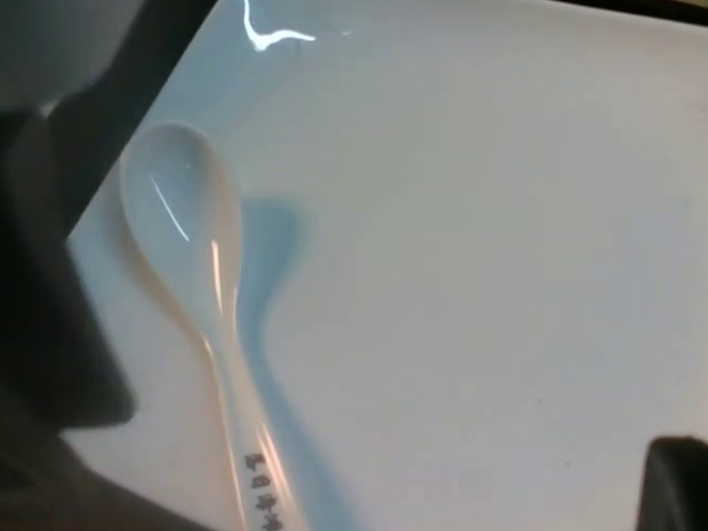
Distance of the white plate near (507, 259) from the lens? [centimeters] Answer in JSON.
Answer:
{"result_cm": 35.4}
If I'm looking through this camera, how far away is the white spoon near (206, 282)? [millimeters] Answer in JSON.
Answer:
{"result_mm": 358}
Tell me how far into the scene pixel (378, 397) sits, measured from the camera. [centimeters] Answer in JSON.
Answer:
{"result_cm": 33.1}
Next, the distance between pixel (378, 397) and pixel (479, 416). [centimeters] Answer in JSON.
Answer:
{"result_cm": 3.5}
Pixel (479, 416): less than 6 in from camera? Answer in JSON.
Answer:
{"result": false}
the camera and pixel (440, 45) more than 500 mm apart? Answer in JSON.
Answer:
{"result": false}
